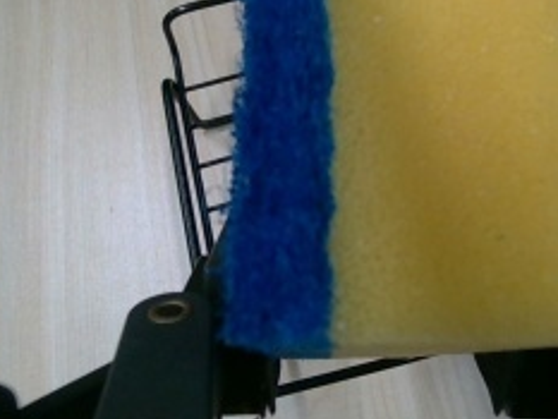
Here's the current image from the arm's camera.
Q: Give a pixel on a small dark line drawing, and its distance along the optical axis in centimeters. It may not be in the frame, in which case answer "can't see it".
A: can't see it
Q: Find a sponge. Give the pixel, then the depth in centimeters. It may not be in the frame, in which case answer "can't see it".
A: (458, 128), 6.4 cm
